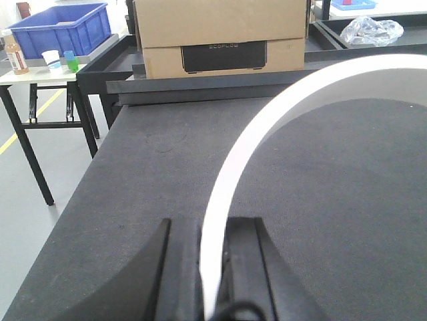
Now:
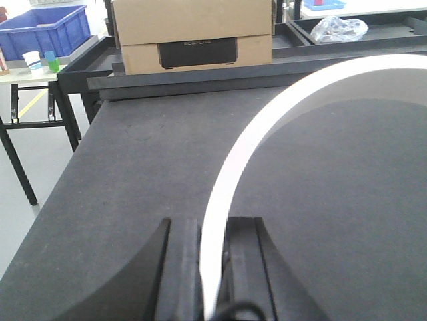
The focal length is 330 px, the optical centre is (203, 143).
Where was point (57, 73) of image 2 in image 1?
[75, 73]
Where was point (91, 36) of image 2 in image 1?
[111, 34]
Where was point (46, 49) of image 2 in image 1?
[65, 47]
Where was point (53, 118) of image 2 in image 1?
[71, 119]
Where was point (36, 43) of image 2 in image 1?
[56, 42]
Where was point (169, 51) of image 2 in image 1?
[192, 54]
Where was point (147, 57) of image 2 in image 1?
[169, 60]
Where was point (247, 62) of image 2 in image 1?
[277, 67]
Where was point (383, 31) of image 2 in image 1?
[419, 33]
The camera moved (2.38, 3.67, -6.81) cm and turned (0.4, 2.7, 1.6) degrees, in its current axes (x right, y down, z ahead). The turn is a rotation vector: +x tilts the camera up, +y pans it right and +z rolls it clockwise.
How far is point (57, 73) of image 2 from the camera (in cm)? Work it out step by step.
In image 1: (75, 73)
Lens distortion: small
Corrected for the turn = (75, 73) rotated by (-0.4, -2.7, -1.6) degrees = (55, 78)
Disparity in y = 78 - 73 = 5 px, too small to triangulate
Estimated depth ≈ 147.3 cm
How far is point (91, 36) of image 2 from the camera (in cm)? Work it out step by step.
In image 1: (111, 34)
Lens distortion: small
Corrected for the turn = (111, 34) rotated by (-0.4, -2.7, -1.6) degrees = (91, 38)
Disparity in y = 38 - 36 = 2 px, too small to triangulate
Estimated depth ≈ 198.9 cm
